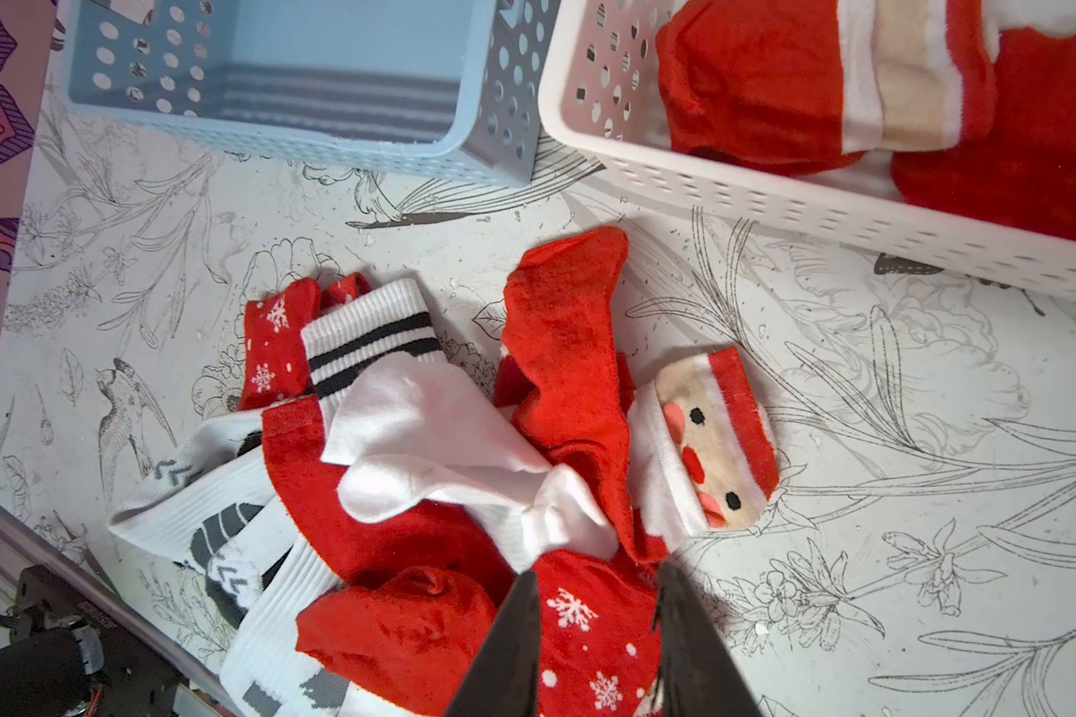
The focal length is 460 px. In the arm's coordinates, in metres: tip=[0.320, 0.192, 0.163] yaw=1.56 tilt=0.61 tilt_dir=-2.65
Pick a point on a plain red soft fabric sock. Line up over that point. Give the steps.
Plain red soft fabric sock: pixel (402, 636)
Where the gripper would land: (685, 472)
Offset right in the image ≈ -0.119 m
Offset up in the image ≈ -0.068 m
Image right, in the arm's axes = (cos(yaw), sin(yaw)) = (cos(1.56), sin(1.56)) = (0.011, 1.000)
Image up, in the arm's axes = (-sin(yaw), cos(yaw)) = (-1.000, 0.011)
Move = offset right × image right + offset up × image up = -0.119 × (0.011, 1.000) + (-0.068) × (-1.000, 0.011) = (0.067, -0.120) m
Target = tip + move = (0.320, 0.192) + (0.067, -0.120) = (0.387, 0.072) m
Length of the move = √(0.067² + (-0.120)²) = 0.137 m
Already lined up (within 0.02 m)? 0.137 ≥ 0.02, so no
